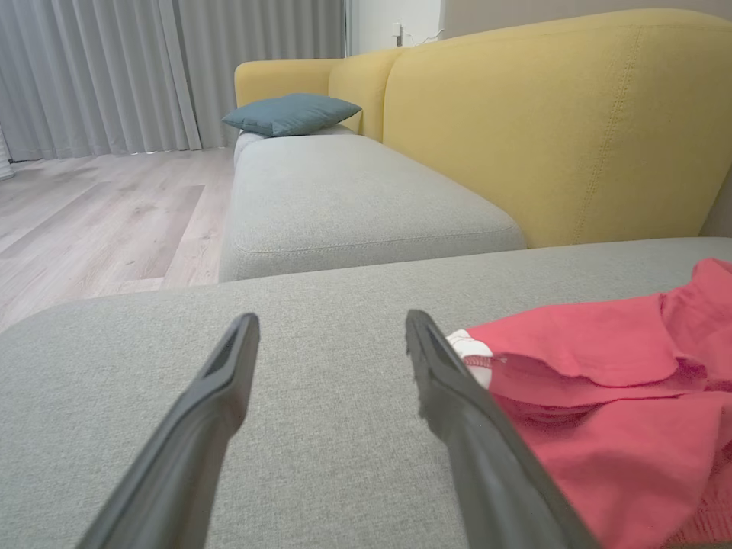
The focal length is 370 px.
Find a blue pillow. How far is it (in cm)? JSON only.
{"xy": [297, 113], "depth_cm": 160.9}
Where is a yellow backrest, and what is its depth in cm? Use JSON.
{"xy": [579, 115], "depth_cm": 59.5}
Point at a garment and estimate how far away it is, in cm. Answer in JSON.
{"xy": [653, 387], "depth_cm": 19.6}
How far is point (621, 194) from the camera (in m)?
0.60
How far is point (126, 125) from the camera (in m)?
3.30
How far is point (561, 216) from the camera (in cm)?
66.5
